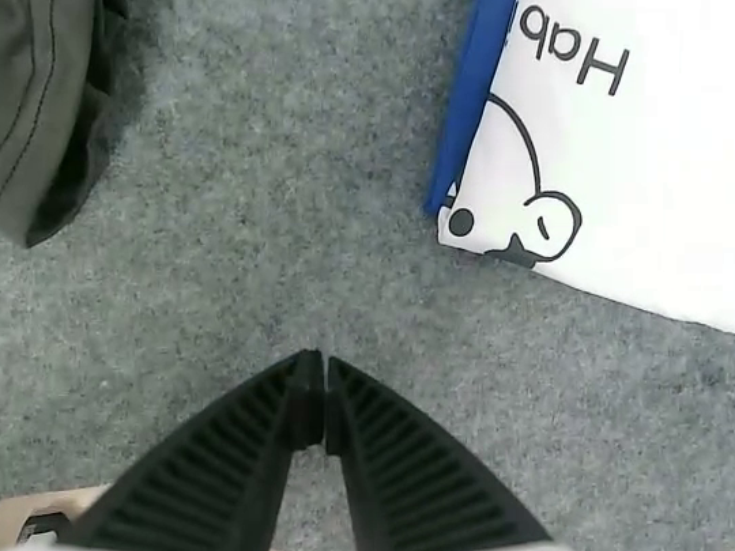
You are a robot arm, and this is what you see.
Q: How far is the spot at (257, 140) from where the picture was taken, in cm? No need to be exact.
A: 25 centimeters.
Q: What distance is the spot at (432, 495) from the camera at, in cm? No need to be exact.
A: 9 centimeters.
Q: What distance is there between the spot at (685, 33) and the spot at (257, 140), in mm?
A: 178 millimeters.
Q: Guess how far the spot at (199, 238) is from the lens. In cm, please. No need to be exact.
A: 25 centimeters.
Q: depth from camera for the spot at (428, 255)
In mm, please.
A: 269 millimeters.
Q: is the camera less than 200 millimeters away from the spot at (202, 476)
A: Yes.
